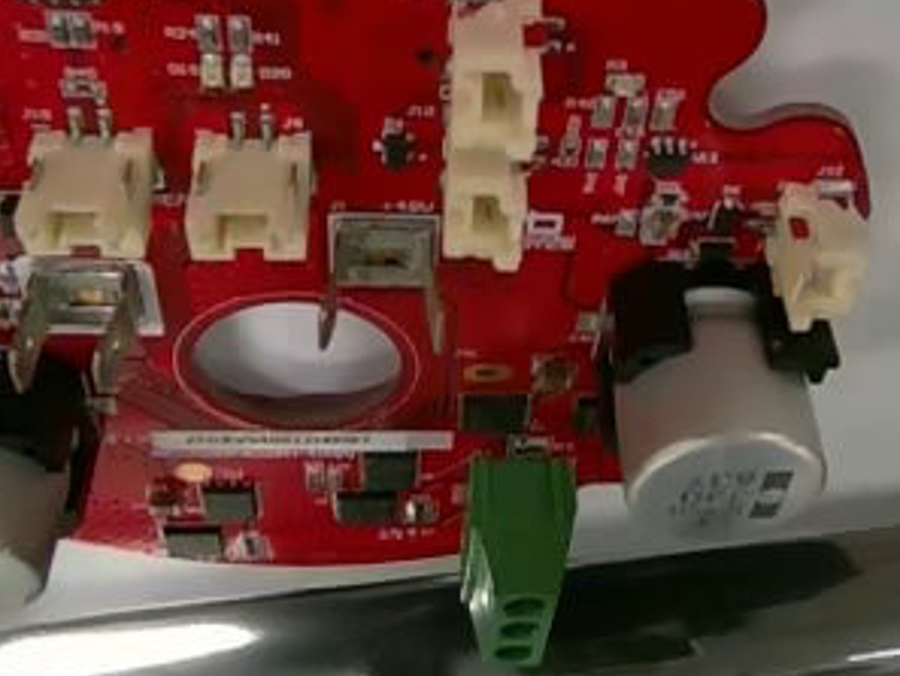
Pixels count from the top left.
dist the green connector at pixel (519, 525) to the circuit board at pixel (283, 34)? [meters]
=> 0.056
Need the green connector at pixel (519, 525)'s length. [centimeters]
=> 2.0
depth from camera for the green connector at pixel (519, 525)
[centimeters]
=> 11.2
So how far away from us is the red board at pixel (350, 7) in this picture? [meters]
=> 0.077
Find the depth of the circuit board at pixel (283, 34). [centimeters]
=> 7.8
